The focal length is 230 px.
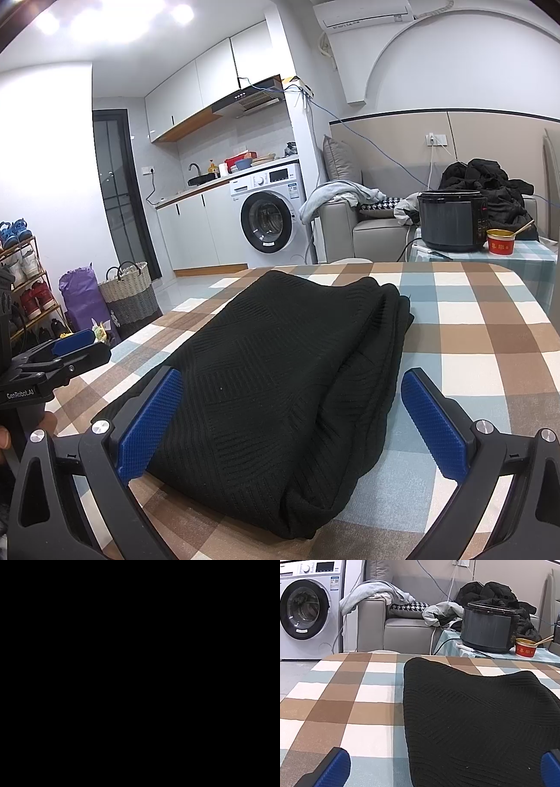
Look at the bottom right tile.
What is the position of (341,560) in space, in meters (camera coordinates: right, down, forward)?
(-0.688, -0.973, 1.730)

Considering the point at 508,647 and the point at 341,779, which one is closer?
the point at 341,779

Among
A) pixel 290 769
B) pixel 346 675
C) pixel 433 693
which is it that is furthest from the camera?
pixel 346 675

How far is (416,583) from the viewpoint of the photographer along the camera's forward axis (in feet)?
8.270

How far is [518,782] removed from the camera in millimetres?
217

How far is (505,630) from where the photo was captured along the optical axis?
1150 millimetres

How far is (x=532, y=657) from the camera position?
3.909 ft

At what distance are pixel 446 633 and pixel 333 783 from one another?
1.554 m

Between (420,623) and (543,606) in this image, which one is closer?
(420,623)

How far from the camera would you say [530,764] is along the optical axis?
0.246 meters

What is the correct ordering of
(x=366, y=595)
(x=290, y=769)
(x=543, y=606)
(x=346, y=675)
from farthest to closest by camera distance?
(x=543, y=606) → (x=366, y=595) → (x=346, y=675) → (x=290, y=769)

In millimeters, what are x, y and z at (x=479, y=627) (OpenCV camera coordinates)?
(306, -248, 1163)

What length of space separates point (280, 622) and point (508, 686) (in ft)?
7.111

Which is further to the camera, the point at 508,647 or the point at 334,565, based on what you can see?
the point at 334,565

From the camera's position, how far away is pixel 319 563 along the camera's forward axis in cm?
170.5

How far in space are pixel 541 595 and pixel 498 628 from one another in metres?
2.210

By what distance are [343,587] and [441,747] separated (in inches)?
76.93

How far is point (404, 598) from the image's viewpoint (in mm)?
1863

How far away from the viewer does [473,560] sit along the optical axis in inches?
98.21

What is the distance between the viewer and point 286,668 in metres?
1.884

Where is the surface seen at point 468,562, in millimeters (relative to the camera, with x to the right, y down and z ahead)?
(557, -1347, 2501)

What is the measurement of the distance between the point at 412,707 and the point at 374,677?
0.644 feet

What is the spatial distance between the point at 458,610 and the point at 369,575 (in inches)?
35.51
